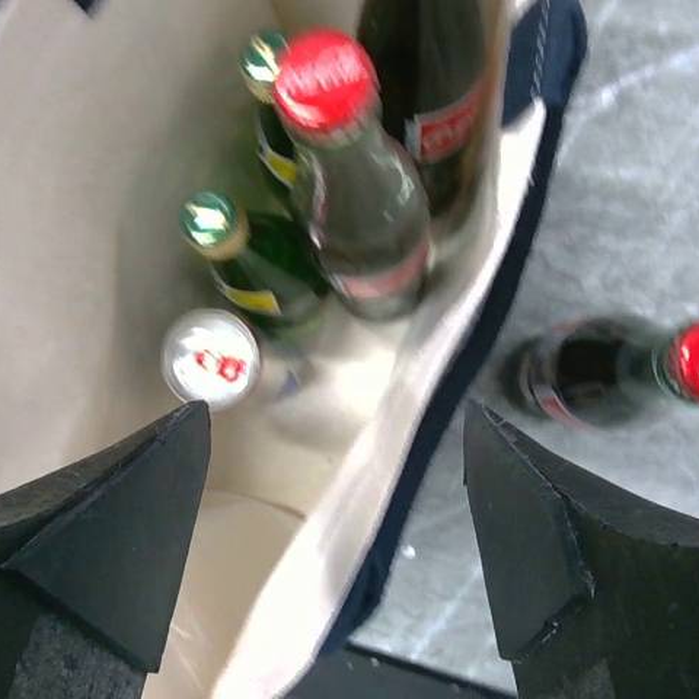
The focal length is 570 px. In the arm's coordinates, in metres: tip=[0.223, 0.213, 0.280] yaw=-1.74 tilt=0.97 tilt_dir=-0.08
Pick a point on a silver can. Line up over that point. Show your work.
Silver can: pixel (208, 354)
Going straight down, the gripper lands at: (396, 406)
Error right in the image ≈ -0.089 m
Error up in the image ≈ 0.027 m
Image right, in the arm's axes = (cos(yaw), sin(yaw)) = (cos(-1.74), sin(-1.74)) = (-0.168, -0.986)
Image up, in the arm's axes = (-sin(yaw), cos(yaw)) = (0.986, -0.168)
Move = error right × image right + error up × image up = -0.089 × (-0.168, -0.986) + 0.027 × (0.986, -0.168) = (0.042, 0.083) m
Target = tip + move = (0.223, 0.213) + (0.042, 0.083) = (0.265, 0.296) m
Length of the move = √(0.042² + 0.083²) = 0.093 m
Lined up to begin with (within 0.02 m)? 0.093 ≥ 0.02, so no
